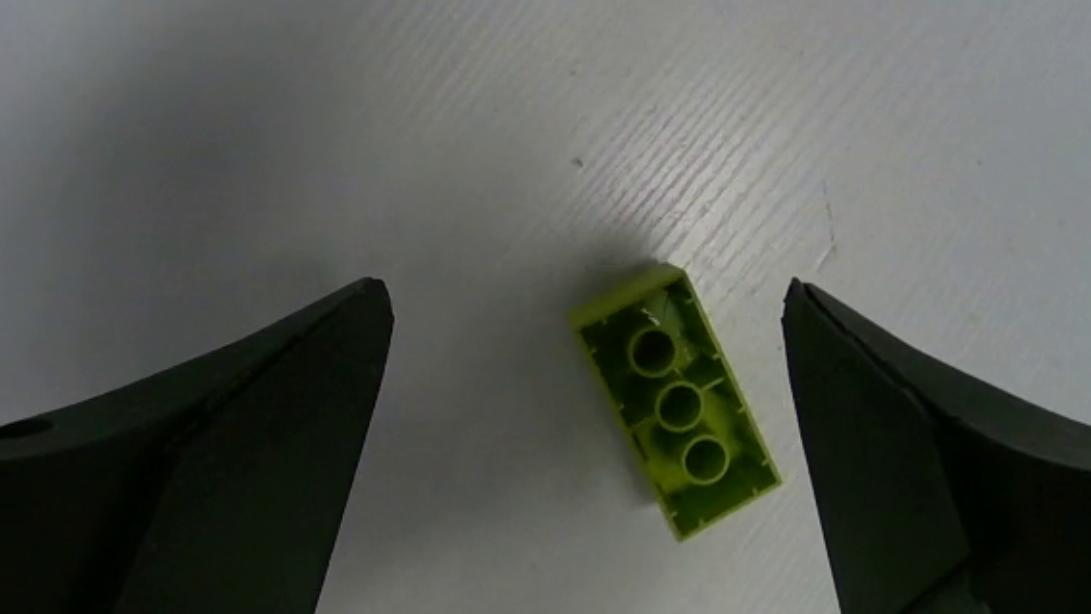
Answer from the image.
How wide do my fingers need to spread to hold the green lego at x=647, y=337? Answer in a sentence.

Edge to edge, the green lego at x=647, y=337 spans 31 mm.

how long is the green lego at x=647, y=337 actually, not in the image
Answer in a sentence.

The actual length of the green lego at x=647, y=337 is close to 65 mm.

How much distance separates the camera from the green lego at x=647, y=337? Answer in a sentence.

The depth of the green lego at x=647, y=337 is 193 mm.

